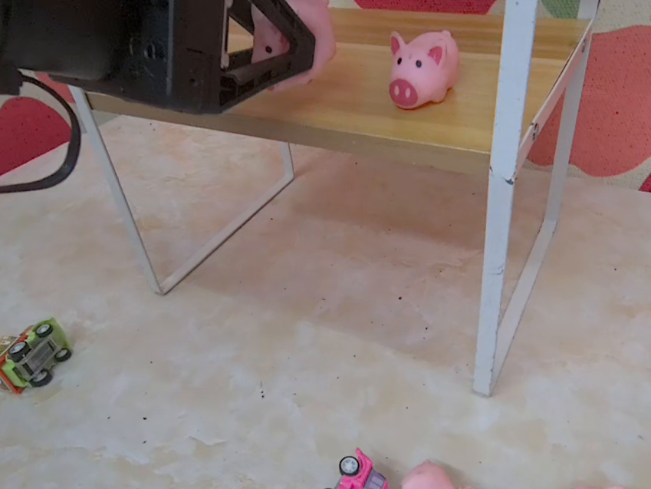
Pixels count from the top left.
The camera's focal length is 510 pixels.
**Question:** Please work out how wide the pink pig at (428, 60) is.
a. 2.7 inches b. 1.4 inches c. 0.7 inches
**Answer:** b. 1.4 inches

